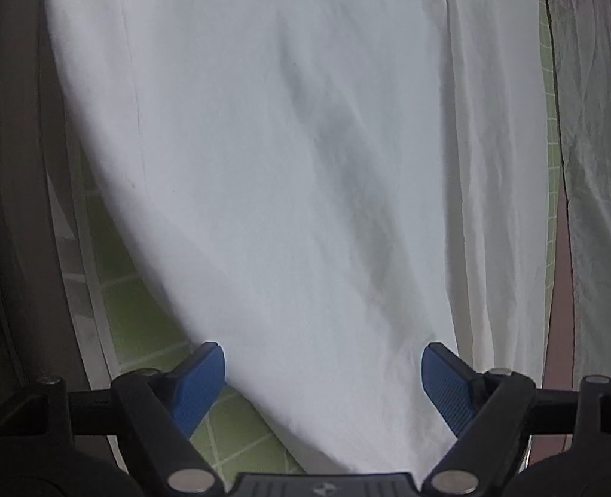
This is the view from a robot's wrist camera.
Tell me the distance between the camera and the white garment at (276,80). (in m) Tell me briefly. Answer: Roughly 0.224 m from the viewpoint.
Could you work out the distance between the spot at pixel (366,287) and the spot at pixel (536,64) (m)? Tell me briefly. Answer: approx 0.421 m
What's the camera's distance to the spot at pixel (367,241) (m)? Tell me briefly. Answer: 0.279 m.
What's the range from the camera to the green checked sheet at (132,325) (m)? Tell me briefly. Answer: The green checked sheet at (132,325) sits about 0.192 m away.
Tell me which of the spot at pixel (366,287) and the spot at pixel (536,64) sits nearer to the lens. Tell me briefly. Answer: Should be the spot at pixel (366,287).
Would you say the spot at pixel (396,67) lies more than 0.5 m from where the camera is? True or false? Answer: False.
